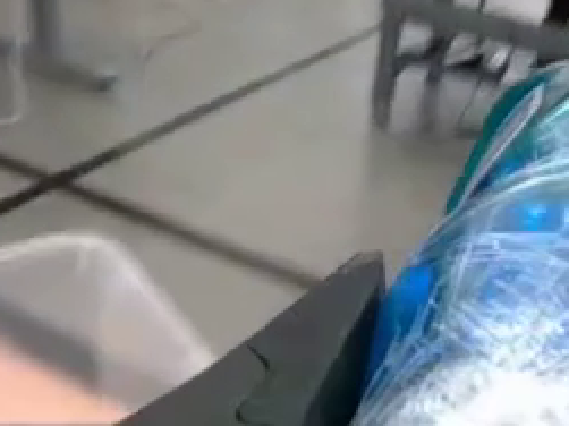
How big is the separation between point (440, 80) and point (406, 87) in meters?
0.163

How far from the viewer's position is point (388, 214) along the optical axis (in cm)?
239.7

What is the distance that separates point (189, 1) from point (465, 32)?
1.977 meters

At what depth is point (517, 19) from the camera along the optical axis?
2.423m

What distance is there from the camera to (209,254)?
218.3 centimetres

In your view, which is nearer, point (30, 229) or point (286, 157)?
point (30, 229)

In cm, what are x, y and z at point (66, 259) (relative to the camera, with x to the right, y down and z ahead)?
(-12.4, 2.6, 46.7)

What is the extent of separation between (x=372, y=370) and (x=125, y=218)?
229.0 cm

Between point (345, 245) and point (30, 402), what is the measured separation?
67.13 inches

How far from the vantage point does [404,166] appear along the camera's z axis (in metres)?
2.664

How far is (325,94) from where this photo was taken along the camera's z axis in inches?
124.10

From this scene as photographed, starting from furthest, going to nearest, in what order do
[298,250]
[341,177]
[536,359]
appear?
[341,177], [298,250], [536,359]

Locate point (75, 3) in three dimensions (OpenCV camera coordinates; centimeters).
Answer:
(-102.2, -105.8, 387.4)

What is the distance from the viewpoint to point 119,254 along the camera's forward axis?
45.6 cm

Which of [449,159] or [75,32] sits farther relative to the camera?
[75,32]

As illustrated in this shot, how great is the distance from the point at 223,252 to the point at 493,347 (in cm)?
213.3

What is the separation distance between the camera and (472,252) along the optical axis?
8.3 cm

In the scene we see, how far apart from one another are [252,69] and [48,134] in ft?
3.197

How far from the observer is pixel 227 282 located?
2.072 meters

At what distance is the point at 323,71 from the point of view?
11.039 ft

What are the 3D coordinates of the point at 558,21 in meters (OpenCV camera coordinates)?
(1.029, -0.721, 2.594)

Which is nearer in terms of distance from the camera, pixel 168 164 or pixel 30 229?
pixel 30 229

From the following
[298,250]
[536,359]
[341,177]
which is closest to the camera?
[536,359]
